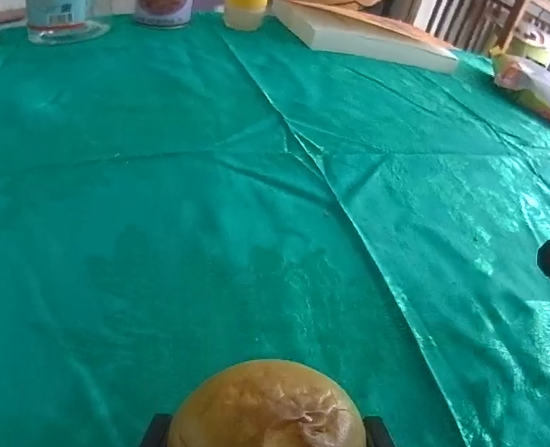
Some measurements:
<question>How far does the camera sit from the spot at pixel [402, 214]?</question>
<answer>I'd say 9.9 inches.</answer>
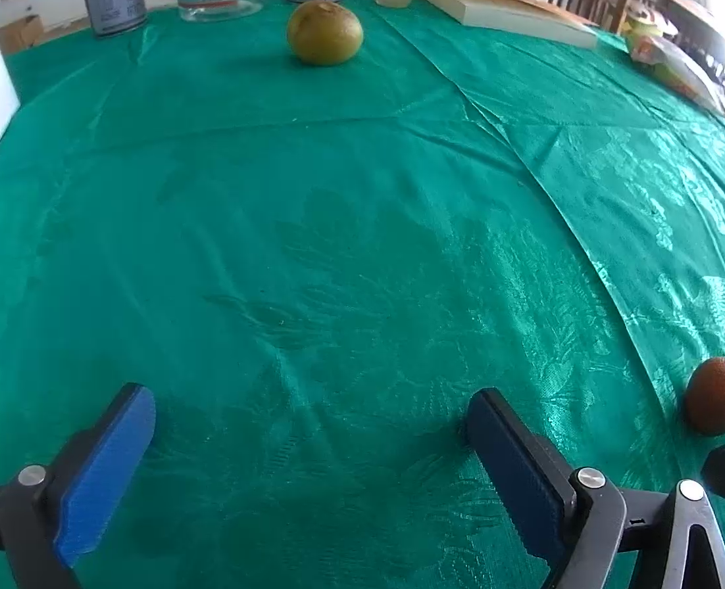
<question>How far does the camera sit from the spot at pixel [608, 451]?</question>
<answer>I'd say 4.6 inches.</answer>
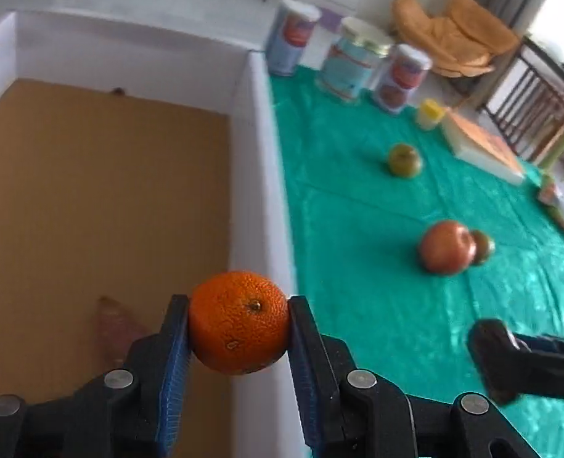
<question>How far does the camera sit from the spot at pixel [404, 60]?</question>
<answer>I'd say 22.6 inches.</answer>
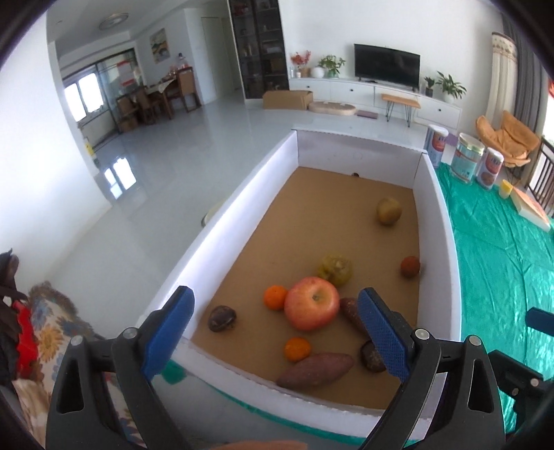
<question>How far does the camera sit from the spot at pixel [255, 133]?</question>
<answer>I'd say 81.6 inches.</answer>
